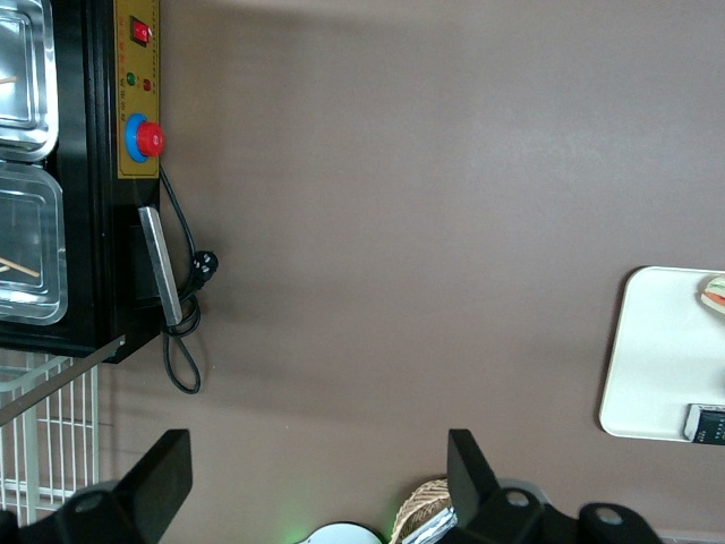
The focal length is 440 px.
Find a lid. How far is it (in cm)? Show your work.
Pixel: (34, 282)
Edges: (33, 167), (33, 323)
Apparent size = 323 - 167 = 156 px
Real size ~ 17.5 cm
Distance = focal length * real size / apparent size = 440 * 17.5 / 156 = 49.4 cm
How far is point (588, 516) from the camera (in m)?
0.089
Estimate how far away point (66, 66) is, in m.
0.439
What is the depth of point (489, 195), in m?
0.579
